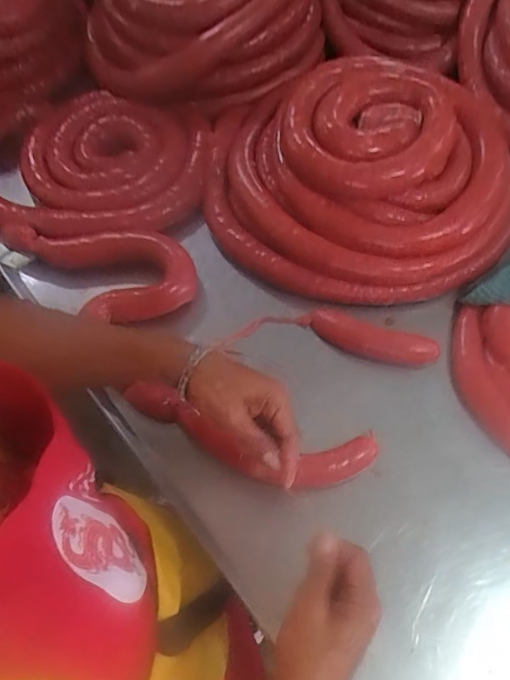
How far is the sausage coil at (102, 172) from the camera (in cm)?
70.2
